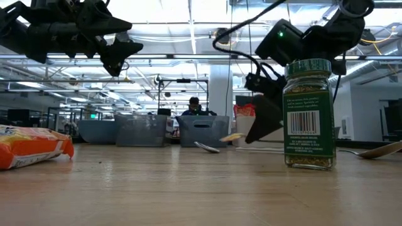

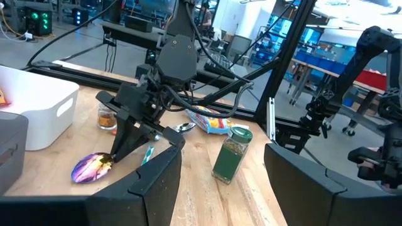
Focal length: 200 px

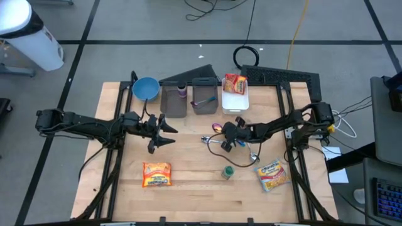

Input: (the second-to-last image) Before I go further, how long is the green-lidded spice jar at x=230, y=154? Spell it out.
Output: one hundred eleven millimetres
